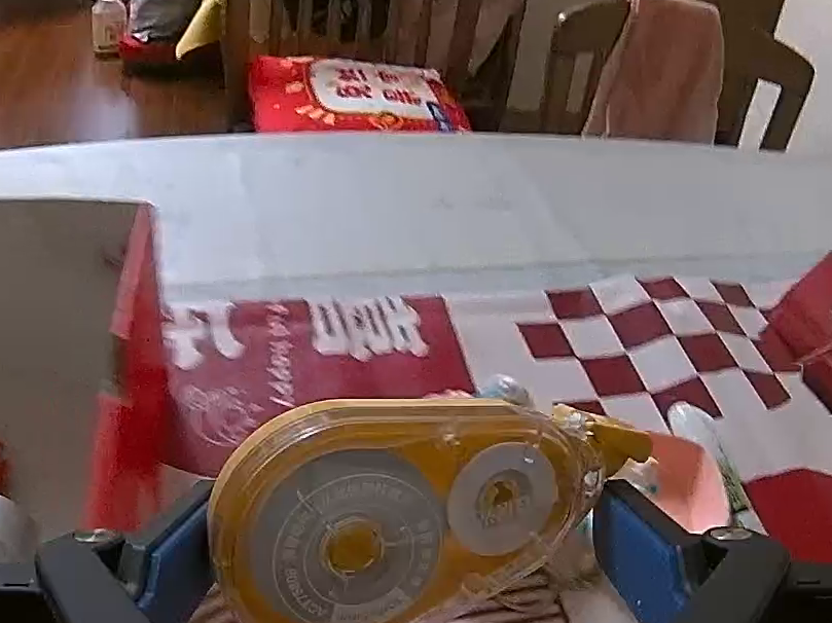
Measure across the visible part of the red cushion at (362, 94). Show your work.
Actual span ≈ 31.7 cm
Opposite edges: (250, 93), (451, 95)
Span in the image = √((451 − 250)² + (95 − 93)²) = 201 px
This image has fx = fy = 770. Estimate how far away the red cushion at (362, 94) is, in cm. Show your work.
Distance from the camera = focal length × actual span ÷ span in the image = 770 × 31.7 ÷ 201 = 121.4 cm
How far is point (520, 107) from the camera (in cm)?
224.2
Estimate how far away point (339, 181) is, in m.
0.547
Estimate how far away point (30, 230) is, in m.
0.306
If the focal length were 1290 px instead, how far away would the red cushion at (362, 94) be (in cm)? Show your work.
Distance from the camera = focal length × actual span ÷ span in the image = 1290 × 31.7 ÷ 201 = 203.4 cm
